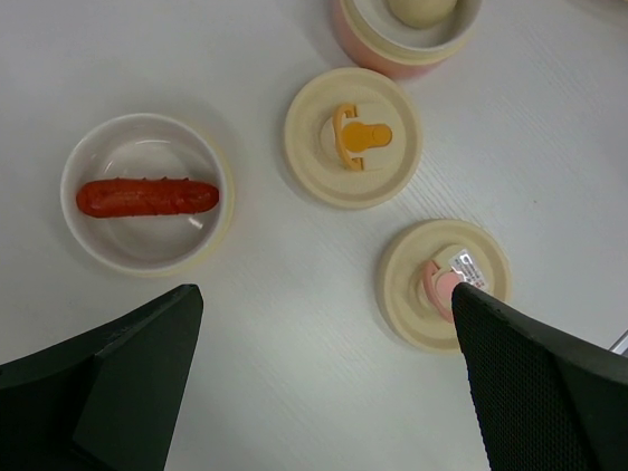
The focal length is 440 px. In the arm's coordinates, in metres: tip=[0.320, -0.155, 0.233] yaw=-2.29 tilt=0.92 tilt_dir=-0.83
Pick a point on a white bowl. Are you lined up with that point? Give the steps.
White bowl: at (152, 137)
Going straight down, the gripper lands at: (288, 273)
Error right in the image ≈ -0.104 m
Error up in the image ≈ 0.103 m
Image right, in the arm's axes = (cos(yaw), sin(yaw)) = (cos(-2.29), sin(-2.29)) = (-0.659, -0.752)
Image up, in the arm's axes = (-sin(yaw), cos(yaw)) = (0.752, -0.659)
Move = error right · image right + error up · image up = -0.104 · (-0.659, -0.752) + 0.103 · (0.752, -0.659) = (0.146, 0.010) m
Target = tip + move = (0.320, -0.155) + (0.146, 0.010) = (0.466, -0.145) m
Length of the move = √(0.146² + 0.010²) = 0.146 m
Lined up (within 0.02 m)? 0.146 ≥ 0.02, so no
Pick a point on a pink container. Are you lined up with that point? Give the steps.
Pink container: at (364, 48)
Going straight down, the gripper lands at: (288, 273)
Error right in the image ≈ 0.057 m
Error up in the image ≈ 0.175 m
Image right, in the arm's axes = (cos(yaw), sin(yaw)) = (cos(-2.29), sin(-2.29)) = (-0.659, -0.752)
Image up, in the arm's axes = (-sin(yaw), cos(yaw)) = (0.752, -0.659)
Move = error right · image right + error up · image up = 0.057 · (-0.659, -0.752) + 0.175 · (0.752, -0.659) = (0.094, -0.158) m
Target = tip + move = (0.320, -0.155) + (0.094, -0.158) = (0.414, -0.313) m
Length of the move = √(0.094² + (-0.158)²) = 0.184 m
Lined up (within 0.02 m)? 0.184 ≥ 0.02, so no
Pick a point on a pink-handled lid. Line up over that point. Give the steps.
Pink-handled lid: at (437, 288)
Going straight down, the gripper lands at: (288, 273)
Error right in the image ≈ 0.123 m
Error up in the image ≈ -0.013 m
Image right, in the arm's axes = (cos(yaw), sin(yaw)) = (cos(-2.29), sin(-2.29)) = (-0.659, -0.752)
Image up, in the arm's axes = (-sin(yaw), cos(yaw)) = (0.752, -0.659)
Move = error right · image right + error up · image up = 0.123 · (-0.659, -0.752) + (-0.013) · (0.752, -0.659) = (-0.091, -0.084) m
Target = tip + move = (0.320, -0.155) + (-0.091, -0.084) = (0.229, -0.239) m
Length of the move = √((-0.091)² + (-0.084)²) = 0.124 m
Lined up before the move (within 0.02 m)? 0.124 ≥ 0.02, so no
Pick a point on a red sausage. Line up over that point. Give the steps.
Red sausage: at (148, 196)
Going straight down, the gripper lands at: (288, 273)
Error right in the image ≈ -0.100 m
Error up in the image ≈ 0.056 m
Image right, in the arm's axes = (cos(yaw), sin(yaw)) = (cos(-2.29), sin(-2.29)) = (-0.659, -0.752)
Image up, in the arm's axes = (-sin(yaw), cos(yaw)) = (0.752, -0.659)
Move = error right · image right + error up · image up = -0.100 · (-0.659, -0.752) + 0.056 · (0.752, -0.659) = (0.108, 0.038) m
Target = tip + move = (0.320, -0.155) + (0.108, 0.038) = (0.428, -0.117) m
Length of the move = √(0.108² + 0.038²) = 0.114 m
Lined up before the move (within 0.02 m)? 0.114 ≥ 0.02, so no
